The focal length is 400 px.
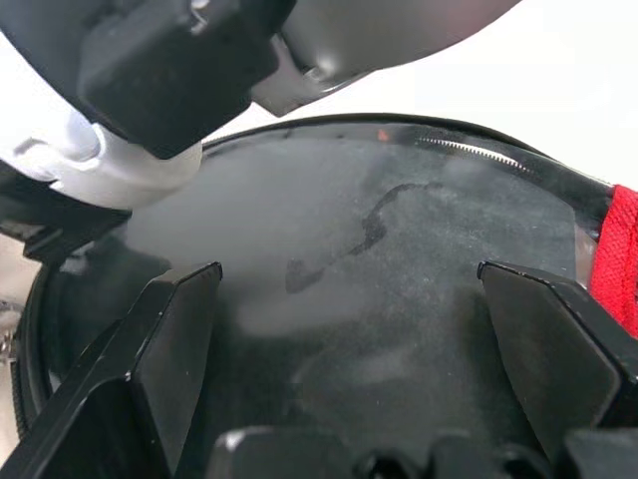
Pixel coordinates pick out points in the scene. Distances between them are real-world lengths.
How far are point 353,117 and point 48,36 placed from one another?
5.09 inches

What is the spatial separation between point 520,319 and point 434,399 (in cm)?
2.7

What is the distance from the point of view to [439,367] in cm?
9.4

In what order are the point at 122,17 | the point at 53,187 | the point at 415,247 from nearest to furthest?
the point at 122,17, the point at 53,187, the point at 415,247

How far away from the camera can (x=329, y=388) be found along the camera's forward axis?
0.093 meters

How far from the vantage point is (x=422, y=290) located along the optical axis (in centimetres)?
10.9

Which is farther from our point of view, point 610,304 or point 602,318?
point 610,304

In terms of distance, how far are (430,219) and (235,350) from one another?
72 mm

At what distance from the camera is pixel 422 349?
98 mm

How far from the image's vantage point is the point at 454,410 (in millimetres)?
87

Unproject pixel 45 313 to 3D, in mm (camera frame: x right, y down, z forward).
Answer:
(-75, 20, 107)

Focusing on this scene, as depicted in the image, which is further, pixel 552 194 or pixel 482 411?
pixel 552 194

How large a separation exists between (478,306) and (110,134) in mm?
94

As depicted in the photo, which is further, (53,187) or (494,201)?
(494,201)

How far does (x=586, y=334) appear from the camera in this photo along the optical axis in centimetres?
6.4

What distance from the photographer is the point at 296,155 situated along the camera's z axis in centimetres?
16.3

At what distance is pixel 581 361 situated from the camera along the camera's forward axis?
0.064 metres

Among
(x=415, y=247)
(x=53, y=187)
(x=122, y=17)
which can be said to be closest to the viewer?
(x=122, y=17)

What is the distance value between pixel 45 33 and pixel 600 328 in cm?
9.8

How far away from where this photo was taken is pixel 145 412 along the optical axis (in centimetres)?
6.0

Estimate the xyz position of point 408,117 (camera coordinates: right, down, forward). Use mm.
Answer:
(38, -53, 168)

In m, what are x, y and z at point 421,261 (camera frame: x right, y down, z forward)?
(0.030, 0.006, 0.116)
